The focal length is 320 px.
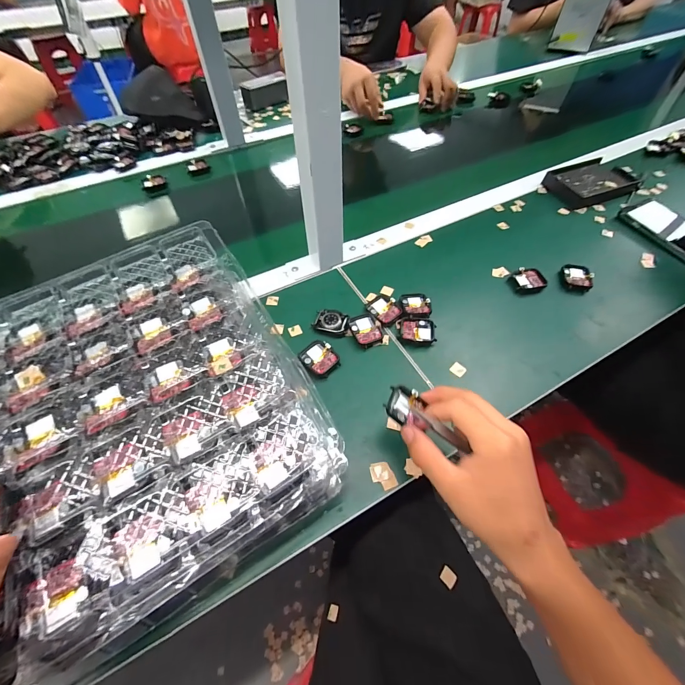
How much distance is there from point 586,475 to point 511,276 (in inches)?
38.16

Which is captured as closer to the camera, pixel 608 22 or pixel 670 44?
pixel 670 44

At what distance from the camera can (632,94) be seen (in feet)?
3.79

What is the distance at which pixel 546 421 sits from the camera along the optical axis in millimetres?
1124

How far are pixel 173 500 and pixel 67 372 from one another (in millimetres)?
152

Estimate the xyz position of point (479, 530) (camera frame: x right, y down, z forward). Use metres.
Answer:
(0.104, 0.143, 0.240)

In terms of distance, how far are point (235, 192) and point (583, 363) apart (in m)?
0.78

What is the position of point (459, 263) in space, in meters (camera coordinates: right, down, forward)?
(0.179, -0.121, 0.487)

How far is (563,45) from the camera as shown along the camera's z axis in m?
1.01

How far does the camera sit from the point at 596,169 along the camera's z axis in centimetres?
59.0

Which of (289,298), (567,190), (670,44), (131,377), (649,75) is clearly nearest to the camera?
(131,377)

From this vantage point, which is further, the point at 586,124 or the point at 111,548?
the point at 586,124

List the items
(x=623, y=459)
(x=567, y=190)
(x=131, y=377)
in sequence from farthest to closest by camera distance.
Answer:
(x=623, y=459) > (x=567, y=190) > (x=131, y=377)

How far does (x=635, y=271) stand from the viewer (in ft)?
1.56

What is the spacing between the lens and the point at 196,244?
342mm

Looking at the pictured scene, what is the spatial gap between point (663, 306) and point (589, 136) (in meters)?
1.30

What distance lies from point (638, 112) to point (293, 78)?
67.86 inches

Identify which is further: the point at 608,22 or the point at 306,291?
the point at 608,22

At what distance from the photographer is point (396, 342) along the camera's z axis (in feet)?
1.31

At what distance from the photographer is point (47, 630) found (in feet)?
0.62

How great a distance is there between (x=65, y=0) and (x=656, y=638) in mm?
3647

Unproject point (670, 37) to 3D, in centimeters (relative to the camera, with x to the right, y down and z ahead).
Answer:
(102.6, -95.2, 98.9)

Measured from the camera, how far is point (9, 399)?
261 mm
